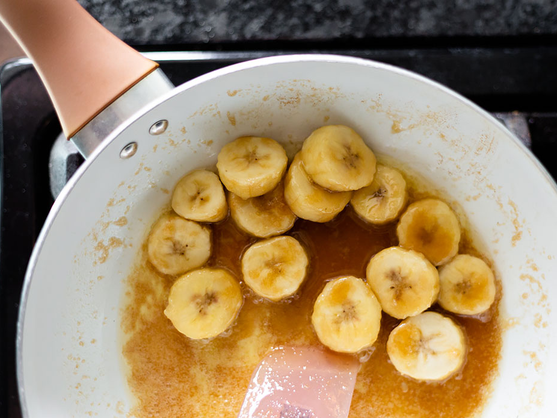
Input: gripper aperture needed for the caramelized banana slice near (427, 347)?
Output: 3.1 cm
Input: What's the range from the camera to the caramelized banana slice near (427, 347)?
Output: 29.1 cm
